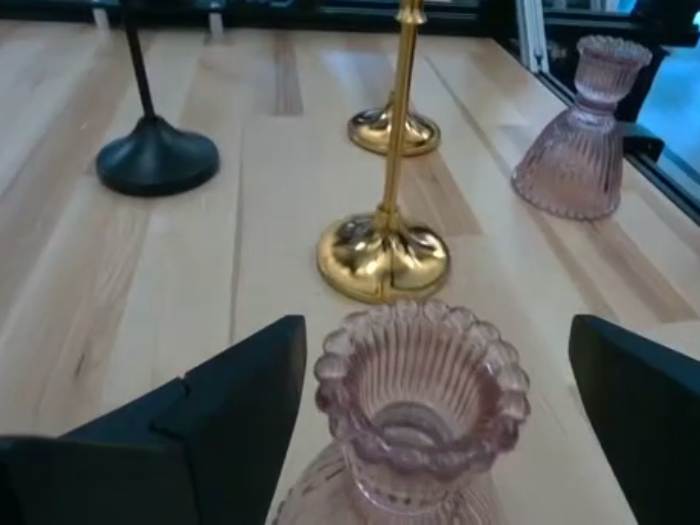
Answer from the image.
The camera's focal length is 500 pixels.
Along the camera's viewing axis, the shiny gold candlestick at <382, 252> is 241 millimeters out.
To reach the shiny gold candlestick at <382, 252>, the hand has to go left.
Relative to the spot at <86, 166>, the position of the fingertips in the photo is lower.
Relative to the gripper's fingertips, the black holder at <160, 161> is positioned 148 millimeters left, 10 millimeters up and 190 millimeters forward.
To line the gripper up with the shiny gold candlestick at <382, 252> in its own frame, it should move 18 millimeters left and 25 millimeters down.
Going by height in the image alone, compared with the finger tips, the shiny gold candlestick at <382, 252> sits higher.
